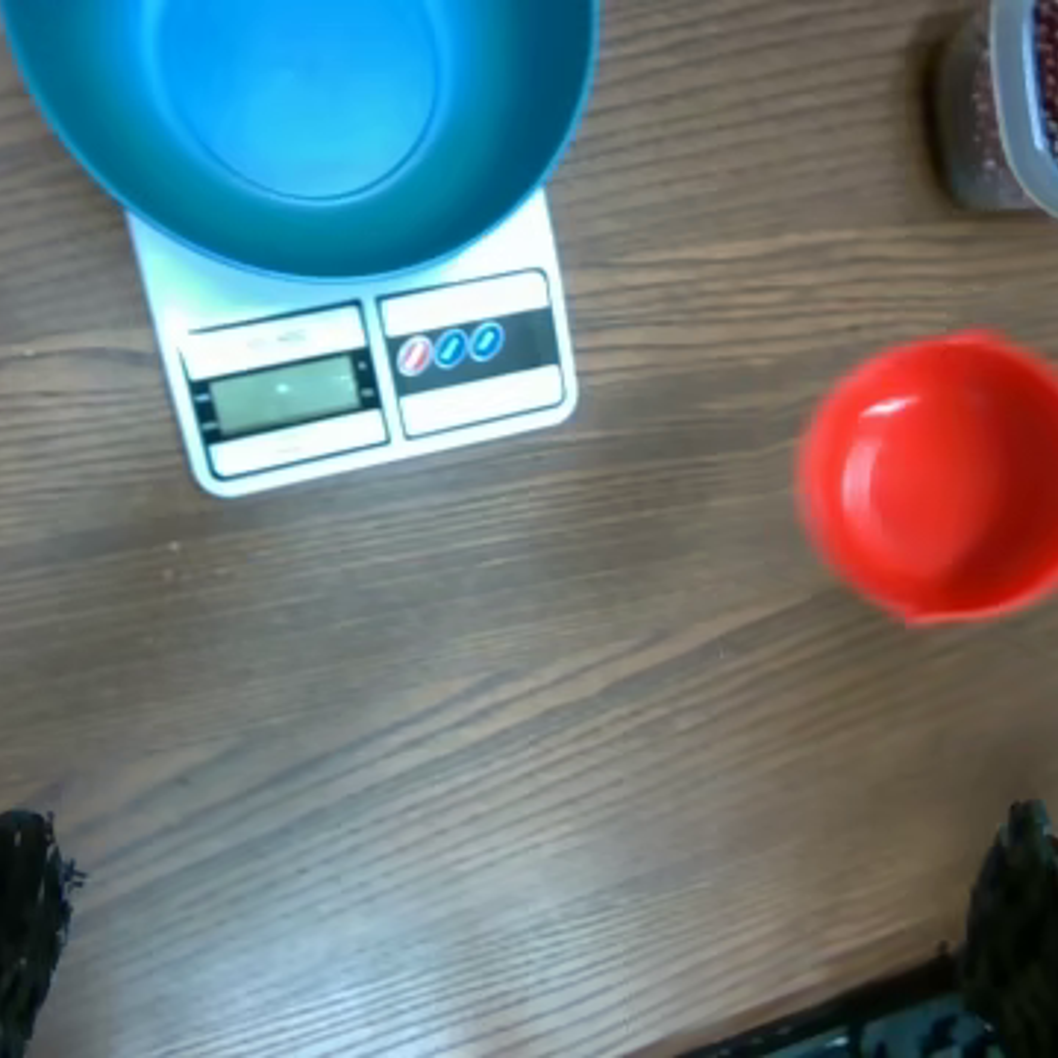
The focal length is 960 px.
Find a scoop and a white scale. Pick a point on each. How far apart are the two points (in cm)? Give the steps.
Scoop: at (971, 489), depth ≈ 22.1 cm
White scale: at (336, 377), depth ≈ 35.9 cm
Gap in the image plane ≈ 18.2 cm
Depth gap = 35.9 - 22.1 = 13.8 cm
Straight-line distance = √(gap in the image plane² + depth gap²) = √(18.2² + 13.8²) = 22.8 cm
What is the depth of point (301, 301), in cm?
34.9
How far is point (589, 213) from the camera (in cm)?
39.8
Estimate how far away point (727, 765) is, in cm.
44.2
